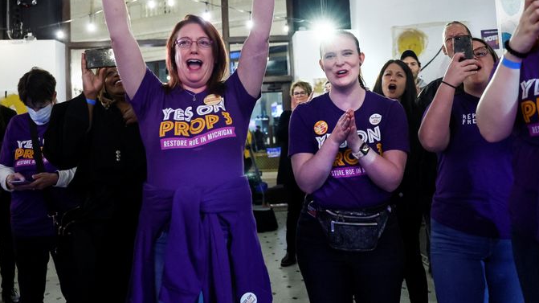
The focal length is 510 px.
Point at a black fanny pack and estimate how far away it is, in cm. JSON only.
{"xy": [351, 226], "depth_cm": 178.7}
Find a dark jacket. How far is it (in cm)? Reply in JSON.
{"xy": [98, 157], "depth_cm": 210.0}
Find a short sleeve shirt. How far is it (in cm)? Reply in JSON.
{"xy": [345, 166], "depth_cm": 189.0}
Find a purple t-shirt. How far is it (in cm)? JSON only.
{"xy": [532, 133], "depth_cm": 150.6}
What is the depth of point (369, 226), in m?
1.795
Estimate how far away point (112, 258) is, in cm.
207.2
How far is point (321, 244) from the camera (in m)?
1.855
